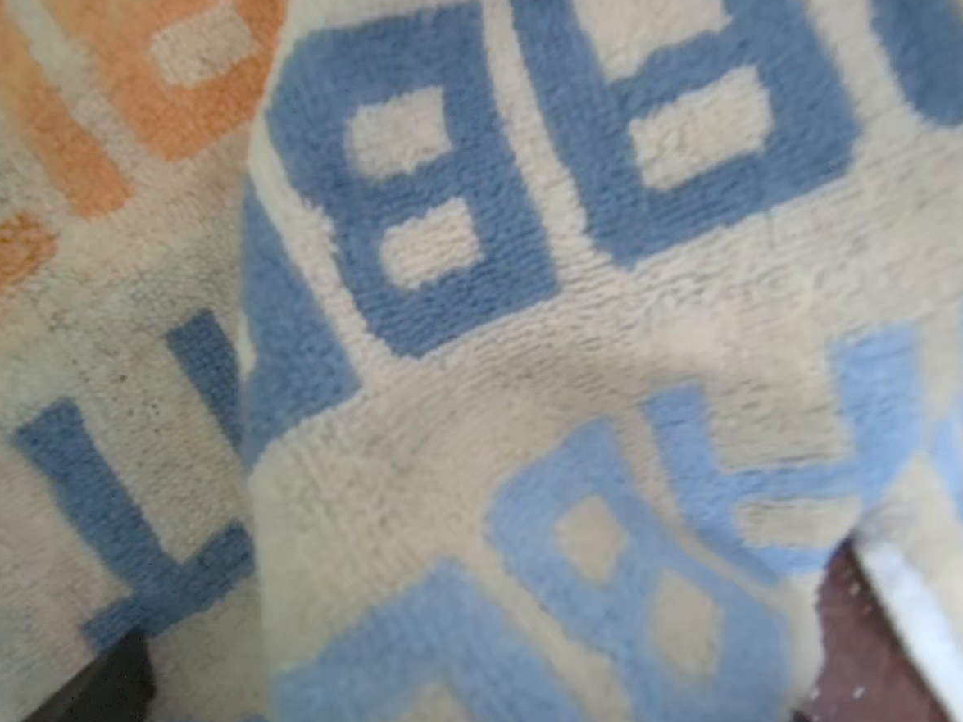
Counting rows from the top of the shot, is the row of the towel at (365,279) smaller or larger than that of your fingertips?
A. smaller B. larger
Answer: A.
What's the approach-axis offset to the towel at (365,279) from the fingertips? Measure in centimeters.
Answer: 1.4 cm.
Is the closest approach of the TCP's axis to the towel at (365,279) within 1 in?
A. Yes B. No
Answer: B.
